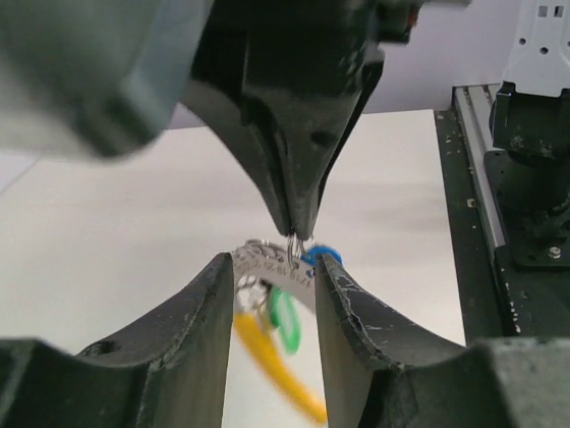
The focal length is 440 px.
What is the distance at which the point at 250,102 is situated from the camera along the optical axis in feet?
0.38

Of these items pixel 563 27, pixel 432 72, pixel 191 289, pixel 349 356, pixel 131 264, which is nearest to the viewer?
pixel 349 356

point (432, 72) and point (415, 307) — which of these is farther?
point (432, 72)

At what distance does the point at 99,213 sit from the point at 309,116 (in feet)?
1.89

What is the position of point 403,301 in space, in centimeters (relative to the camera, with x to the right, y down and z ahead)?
(10.9, 8.0, 40.7)

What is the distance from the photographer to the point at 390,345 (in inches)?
2.91

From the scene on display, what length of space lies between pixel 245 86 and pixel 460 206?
17.65 inches

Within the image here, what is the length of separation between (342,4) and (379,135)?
0.58 m

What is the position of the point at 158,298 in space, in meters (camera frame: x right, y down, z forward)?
(-0.135, 0.090, 0.467)

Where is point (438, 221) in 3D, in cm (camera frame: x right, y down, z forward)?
(16.8, 0.8, 48.3)

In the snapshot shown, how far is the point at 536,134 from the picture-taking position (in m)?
0.38

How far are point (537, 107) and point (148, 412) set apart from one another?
0.41 m

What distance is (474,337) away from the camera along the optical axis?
1.216 feet

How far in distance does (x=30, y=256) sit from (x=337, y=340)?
0.59 metres

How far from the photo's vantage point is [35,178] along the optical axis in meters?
0.75

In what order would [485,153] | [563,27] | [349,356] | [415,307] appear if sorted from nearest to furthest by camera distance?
[349,356] < [563,27] < [415,307] < [485,153]

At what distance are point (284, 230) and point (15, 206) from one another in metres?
0.66

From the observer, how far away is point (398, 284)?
1.390 feet

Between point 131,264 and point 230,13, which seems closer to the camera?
point 230,13

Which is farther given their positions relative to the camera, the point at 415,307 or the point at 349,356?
the point at 415,307

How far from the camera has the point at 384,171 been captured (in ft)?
1.89

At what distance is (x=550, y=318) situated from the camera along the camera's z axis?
0.36 m

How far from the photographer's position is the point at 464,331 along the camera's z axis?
376 millimetres
